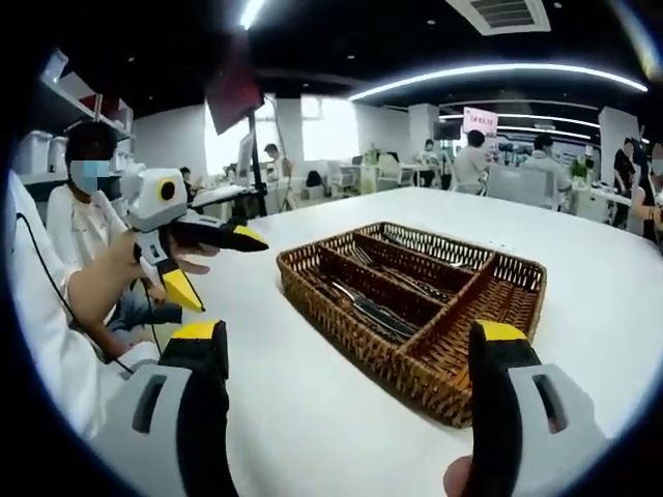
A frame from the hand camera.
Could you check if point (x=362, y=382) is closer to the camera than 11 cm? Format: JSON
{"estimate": false}
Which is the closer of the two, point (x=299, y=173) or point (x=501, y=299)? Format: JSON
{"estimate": "point (x=501, y=299)"}
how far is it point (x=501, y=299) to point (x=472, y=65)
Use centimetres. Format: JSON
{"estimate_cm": 406}
